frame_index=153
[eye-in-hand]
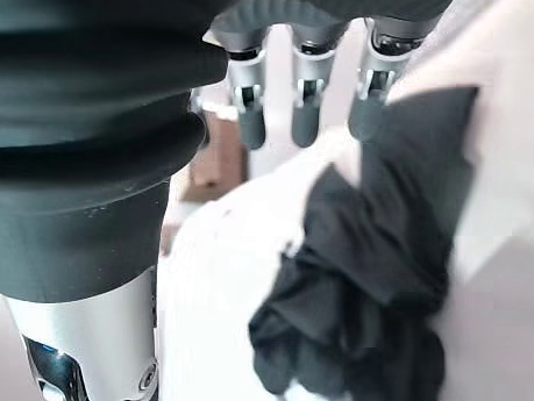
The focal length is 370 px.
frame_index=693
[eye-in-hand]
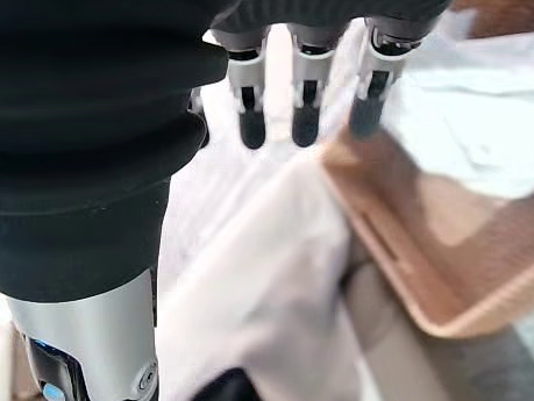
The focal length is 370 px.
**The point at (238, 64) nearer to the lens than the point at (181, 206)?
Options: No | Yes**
Yes

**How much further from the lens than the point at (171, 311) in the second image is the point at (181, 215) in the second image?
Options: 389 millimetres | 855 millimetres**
855 millimetres

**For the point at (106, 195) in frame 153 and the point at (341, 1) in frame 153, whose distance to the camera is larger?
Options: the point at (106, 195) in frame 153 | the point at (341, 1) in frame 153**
the point at (341, 1) in frame 153

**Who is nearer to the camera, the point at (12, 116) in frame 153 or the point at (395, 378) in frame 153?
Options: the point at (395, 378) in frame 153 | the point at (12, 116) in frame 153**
the point at (12, 116) in frame 153

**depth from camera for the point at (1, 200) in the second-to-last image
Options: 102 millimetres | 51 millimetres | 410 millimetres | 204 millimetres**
51 millimetres

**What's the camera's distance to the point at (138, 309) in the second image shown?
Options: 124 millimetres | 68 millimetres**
68 millimetres

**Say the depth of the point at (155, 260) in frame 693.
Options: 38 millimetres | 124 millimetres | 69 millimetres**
69 millimetres

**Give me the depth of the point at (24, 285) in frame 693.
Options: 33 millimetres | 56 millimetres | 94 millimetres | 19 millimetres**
56 millimetres

